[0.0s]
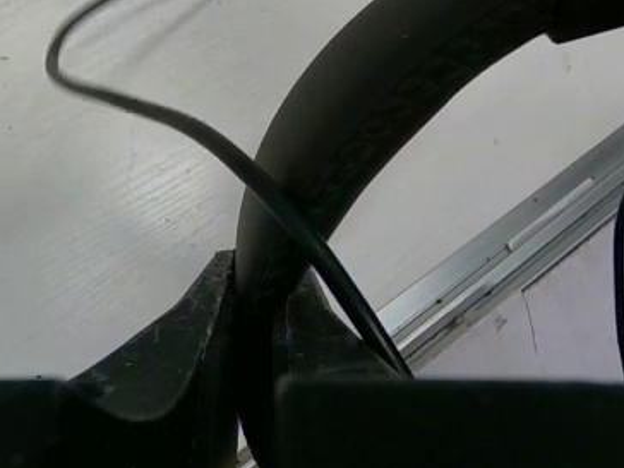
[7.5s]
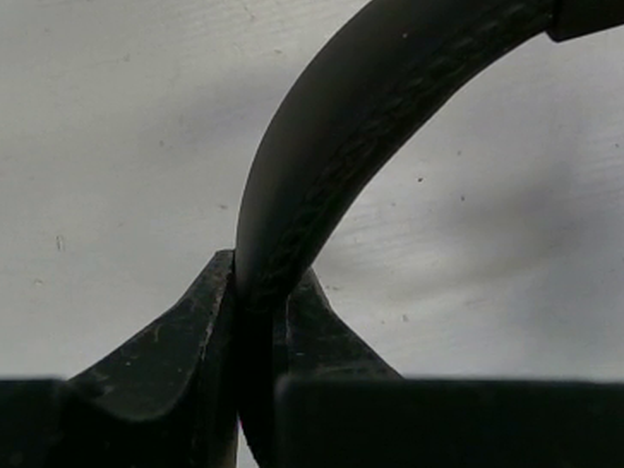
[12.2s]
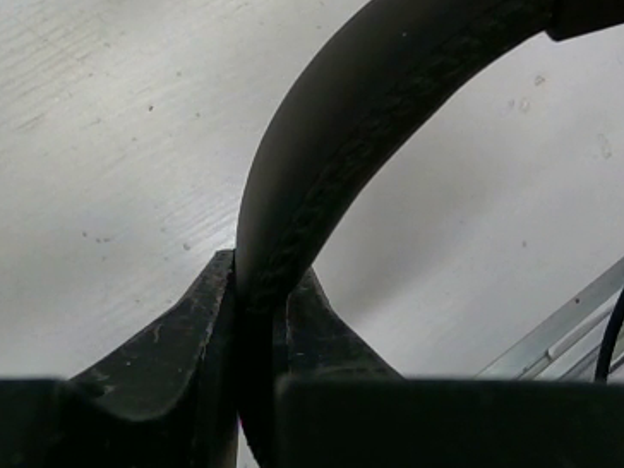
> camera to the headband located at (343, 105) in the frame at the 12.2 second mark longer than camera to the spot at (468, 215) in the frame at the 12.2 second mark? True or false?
false
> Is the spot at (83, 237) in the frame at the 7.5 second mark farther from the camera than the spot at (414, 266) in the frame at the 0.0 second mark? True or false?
false
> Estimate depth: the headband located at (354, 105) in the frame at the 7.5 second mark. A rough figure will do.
95 millimetres
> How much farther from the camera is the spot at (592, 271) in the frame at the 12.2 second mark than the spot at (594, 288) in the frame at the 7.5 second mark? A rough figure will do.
65 millimetres
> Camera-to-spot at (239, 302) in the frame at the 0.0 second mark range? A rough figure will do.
115 millimetres
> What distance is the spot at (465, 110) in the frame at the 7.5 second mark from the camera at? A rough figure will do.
266 millimetres
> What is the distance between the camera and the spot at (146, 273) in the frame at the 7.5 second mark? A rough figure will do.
274 millimetres
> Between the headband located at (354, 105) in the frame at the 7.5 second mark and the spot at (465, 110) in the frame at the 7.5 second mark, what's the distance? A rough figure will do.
182 millimetres
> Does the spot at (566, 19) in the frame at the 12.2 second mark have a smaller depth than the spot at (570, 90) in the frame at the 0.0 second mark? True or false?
true
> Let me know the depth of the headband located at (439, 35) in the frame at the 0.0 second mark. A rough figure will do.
90 millimetres
